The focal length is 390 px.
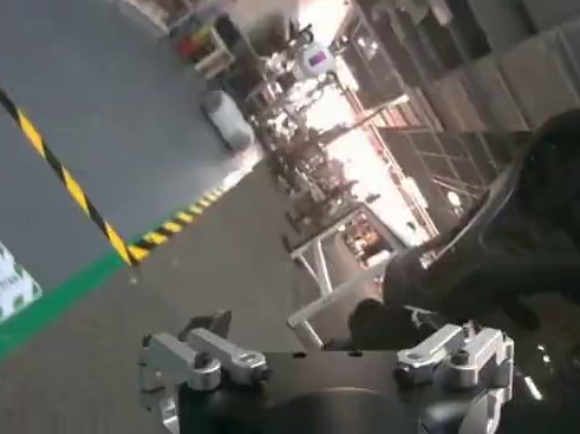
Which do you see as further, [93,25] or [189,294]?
[93,25]

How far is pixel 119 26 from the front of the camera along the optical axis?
284.3cm

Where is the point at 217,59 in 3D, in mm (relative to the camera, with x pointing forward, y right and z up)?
(4822, -875, 1919)

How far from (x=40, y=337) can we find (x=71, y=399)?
0.122 meters

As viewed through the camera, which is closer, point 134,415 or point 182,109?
point 134,415

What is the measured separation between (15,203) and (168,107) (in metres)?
1.980

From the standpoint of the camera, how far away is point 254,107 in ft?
13.952

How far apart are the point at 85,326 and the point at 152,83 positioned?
2247mm

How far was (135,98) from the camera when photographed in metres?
2.116

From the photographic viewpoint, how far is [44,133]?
1.123m

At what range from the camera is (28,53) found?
4.391 ft

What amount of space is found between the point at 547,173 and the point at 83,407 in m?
0.900

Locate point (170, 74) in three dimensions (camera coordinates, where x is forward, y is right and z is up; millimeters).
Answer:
(3473, -1043, 1244)

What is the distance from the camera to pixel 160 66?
3300mm

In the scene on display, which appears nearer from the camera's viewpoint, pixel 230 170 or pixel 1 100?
pixel 1 100

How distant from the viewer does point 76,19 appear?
2024 millimetres

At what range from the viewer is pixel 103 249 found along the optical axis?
1043mm

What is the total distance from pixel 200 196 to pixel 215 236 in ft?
0.925

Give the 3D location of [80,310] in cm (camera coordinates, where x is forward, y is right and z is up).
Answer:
(82.5, -43.8, -19.7)

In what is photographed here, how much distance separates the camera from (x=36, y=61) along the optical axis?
134.6cm

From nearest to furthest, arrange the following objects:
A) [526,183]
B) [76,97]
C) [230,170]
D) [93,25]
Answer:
[526,183] < [76,97] < [93,25] < [230,170]

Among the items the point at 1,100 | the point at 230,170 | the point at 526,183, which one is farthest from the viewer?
the point at 230,170

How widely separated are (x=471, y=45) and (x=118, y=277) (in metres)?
5.320
